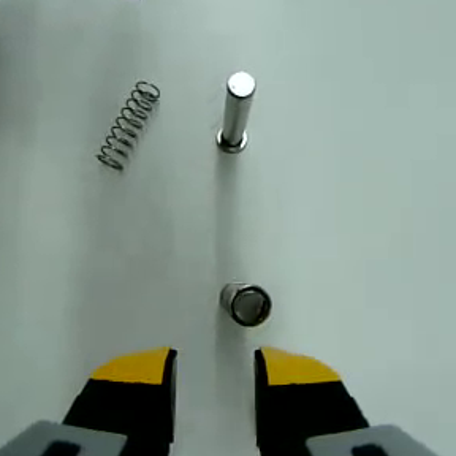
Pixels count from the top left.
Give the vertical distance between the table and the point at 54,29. ~0.0 inches
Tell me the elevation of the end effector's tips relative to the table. ~1.5 inches
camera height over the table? ~6.9 inches
